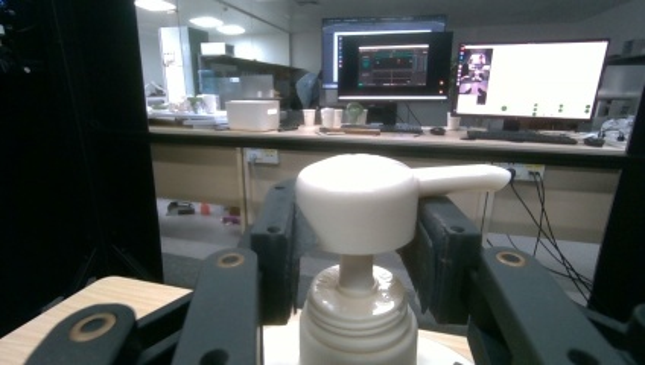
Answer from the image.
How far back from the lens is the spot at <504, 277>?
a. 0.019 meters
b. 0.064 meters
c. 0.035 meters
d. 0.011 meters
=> b
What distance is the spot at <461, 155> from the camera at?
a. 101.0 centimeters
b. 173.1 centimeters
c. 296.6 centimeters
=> a
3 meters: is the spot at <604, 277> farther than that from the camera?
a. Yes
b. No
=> b
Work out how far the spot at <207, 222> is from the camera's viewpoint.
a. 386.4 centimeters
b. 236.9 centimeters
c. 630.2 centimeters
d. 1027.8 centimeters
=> b
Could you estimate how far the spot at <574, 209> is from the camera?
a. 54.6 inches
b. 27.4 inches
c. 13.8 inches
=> a
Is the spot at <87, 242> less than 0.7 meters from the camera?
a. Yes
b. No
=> b
